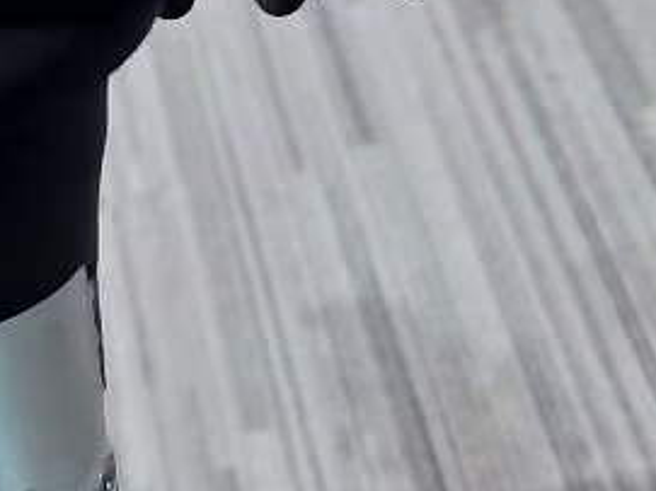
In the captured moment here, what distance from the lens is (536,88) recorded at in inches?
25.94

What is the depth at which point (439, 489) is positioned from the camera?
0.634 m

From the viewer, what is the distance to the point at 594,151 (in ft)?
2.083

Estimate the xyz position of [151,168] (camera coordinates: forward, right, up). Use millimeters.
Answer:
(806, -199, 88)

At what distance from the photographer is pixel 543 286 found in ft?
2.061

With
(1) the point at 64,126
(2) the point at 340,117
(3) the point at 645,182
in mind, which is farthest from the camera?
(2) the point at 340,117

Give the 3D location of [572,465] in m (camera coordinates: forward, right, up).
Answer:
(0.604, 0.172, -0.158)

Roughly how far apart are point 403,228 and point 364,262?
0.151 feet

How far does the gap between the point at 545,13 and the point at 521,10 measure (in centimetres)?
2.0

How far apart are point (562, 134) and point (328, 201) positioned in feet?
0.677

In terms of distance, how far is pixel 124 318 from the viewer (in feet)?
2.582

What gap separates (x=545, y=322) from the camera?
623mm

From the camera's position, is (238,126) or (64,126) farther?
(238,126)

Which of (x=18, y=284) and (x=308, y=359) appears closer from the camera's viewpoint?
(x=18, y=284)

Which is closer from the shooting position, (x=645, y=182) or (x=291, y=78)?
(x=645, y=182)

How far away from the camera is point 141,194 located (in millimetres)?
805

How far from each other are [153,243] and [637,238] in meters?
0.451

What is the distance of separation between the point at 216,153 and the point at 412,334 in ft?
0.910

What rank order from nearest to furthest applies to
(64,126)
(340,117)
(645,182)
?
(64,126), (645,182), (340,117)

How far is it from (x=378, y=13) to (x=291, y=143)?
0.153 metres

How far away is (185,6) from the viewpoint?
0.452ft

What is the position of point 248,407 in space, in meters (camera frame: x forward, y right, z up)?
(0.708, -0.077, -0.152)

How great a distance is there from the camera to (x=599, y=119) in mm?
637
